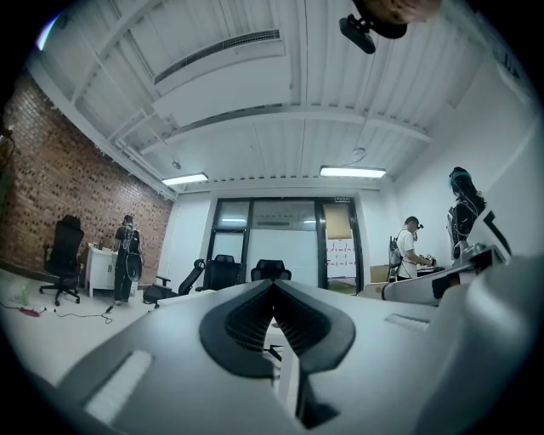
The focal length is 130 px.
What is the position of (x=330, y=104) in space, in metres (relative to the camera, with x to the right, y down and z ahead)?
(0.768, -1.476, 1.276)

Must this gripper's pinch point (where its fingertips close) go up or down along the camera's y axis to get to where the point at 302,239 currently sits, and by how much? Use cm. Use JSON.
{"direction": "down", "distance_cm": 44.0}

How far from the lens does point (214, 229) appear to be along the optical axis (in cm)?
304.8

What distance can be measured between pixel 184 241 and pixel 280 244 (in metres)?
2.33

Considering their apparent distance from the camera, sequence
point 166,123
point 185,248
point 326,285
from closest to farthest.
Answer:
point 166,123, point 326,285, point 185,248

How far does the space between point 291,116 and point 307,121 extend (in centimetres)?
32.6

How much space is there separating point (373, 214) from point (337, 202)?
0.87 metres

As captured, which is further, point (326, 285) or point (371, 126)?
point (326, 285)

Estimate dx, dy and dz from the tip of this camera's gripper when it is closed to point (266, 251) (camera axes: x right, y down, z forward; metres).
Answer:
(-0.123, 0.718, 2.653)

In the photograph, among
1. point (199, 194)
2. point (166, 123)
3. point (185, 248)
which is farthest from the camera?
point (199, 194)

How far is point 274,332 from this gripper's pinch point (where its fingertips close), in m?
0.59

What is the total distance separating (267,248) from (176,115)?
2794 millimetres

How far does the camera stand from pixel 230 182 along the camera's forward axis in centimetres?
305.9

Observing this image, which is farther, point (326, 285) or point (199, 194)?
point (199, 194)

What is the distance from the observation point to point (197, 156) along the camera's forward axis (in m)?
2.28

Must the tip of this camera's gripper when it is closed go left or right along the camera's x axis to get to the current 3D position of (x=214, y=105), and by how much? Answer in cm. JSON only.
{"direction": "left", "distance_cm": 64.8}

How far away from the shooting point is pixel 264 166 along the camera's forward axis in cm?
254.3

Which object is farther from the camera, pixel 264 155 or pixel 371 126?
pixel 264 155

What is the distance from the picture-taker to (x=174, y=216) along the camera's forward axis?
121.30 inches

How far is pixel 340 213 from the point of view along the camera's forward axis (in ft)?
9.39

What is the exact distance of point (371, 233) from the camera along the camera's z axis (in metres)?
2.29

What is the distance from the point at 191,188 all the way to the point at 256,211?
6.440ft

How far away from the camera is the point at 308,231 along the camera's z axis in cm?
281.4

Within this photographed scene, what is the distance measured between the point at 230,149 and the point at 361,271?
11.858 ft

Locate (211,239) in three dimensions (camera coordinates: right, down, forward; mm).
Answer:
(-1494, 550, 2974)

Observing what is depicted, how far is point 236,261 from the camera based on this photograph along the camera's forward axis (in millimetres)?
2748

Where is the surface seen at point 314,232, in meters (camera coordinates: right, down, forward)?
(0.973, 0.347, 2.789)
